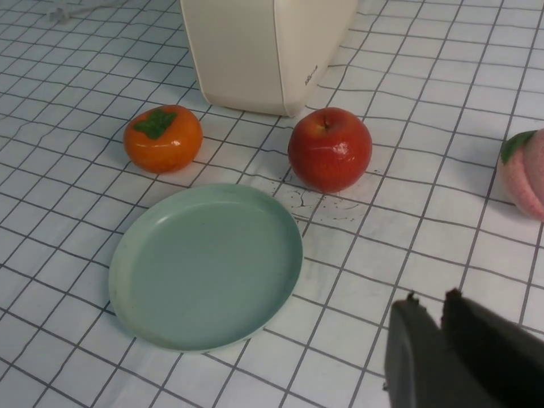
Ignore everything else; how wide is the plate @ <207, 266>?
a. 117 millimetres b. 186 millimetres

b. 186 millimetres

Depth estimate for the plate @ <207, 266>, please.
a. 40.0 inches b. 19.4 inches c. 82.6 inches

b. 19.4 inches

